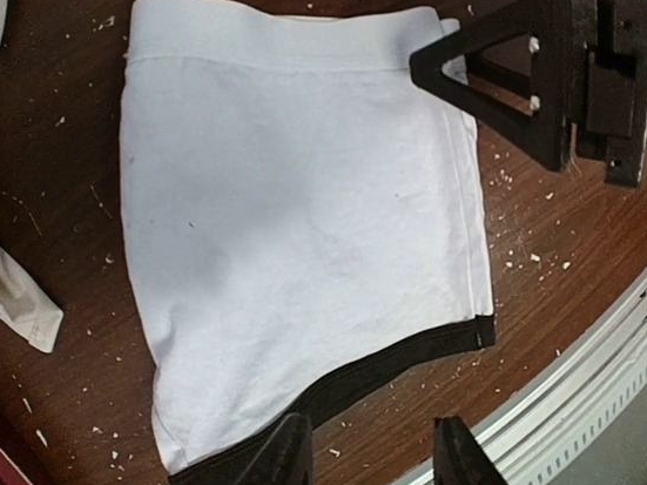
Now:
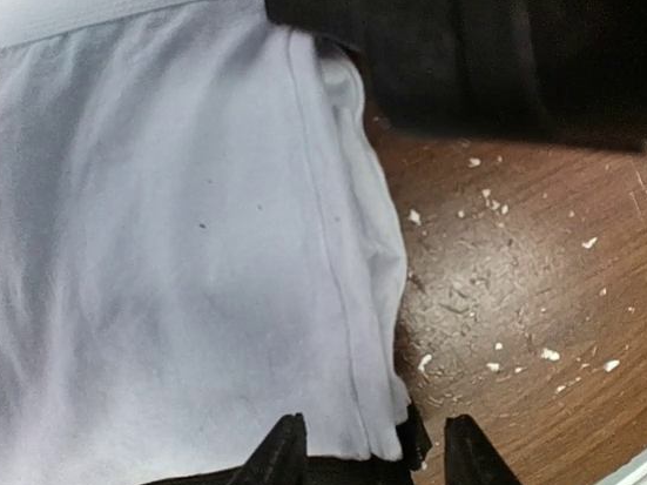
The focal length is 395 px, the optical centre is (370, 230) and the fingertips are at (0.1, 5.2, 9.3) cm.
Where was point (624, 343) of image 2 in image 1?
[571, 252]
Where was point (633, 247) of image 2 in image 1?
[571, 197]
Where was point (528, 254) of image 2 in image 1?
[522, 202]
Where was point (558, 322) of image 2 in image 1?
[537, 239]
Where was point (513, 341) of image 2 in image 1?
[517, 249]
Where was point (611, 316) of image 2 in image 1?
[563, 236]
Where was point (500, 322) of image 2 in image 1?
[511, 239]
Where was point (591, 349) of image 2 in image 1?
[554, 255]
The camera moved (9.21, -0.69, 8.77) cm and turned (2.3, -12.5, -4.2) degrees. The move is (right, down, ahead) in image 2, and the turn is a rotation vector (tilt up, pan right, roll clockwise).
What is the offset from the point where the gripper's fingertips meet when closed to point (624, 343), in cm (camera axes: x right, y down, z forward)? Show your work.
Same point in image 1: (571, 252)
Lens distortion: too large to triangulate
Depth by eye ≈ 12.9 cm
Right of the camera ≈ 10.0 cm
Down from the camera ≈ 4.4 cm
Offset = (right, down, depth) - fingertips = (10.0, 4.4, 12.9) - (0.1, 5.2, 9.3) = (9.9, -0.8, 3.6) cm
Between the fingers? no
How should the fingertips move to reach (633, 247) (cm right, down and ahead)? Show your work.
Same point in image 1: (571, 197)
Lens distortion: large, but it has little effect on this depth
Without the rotation = (571, 197) rotated by (-2.3, 12.5, 4.2) degrees = (696, 230)
Disparity in x = 696 - 633 = 63 px
Pixels from centre = 696 - 370 = 326 px
Depth = (focal length × move right - pixels from centre × move ahead) / disparity = (395 × 9.21 - 326 × 8.77) / 63 = (3637.95 - 2859.02) / 63 = 778.93 / 63 = 12.4 cm
Right of the camera ≈ 9.7 cm
Down from the camera ≈ 0.6 cm
Offset = (right, down, depth) - fingertips = (9.7, 0.6, 12.4) - (0.1, 5.2, 9.3) = (9.6, -4.6, 3.1) cm
Between the fingers? no
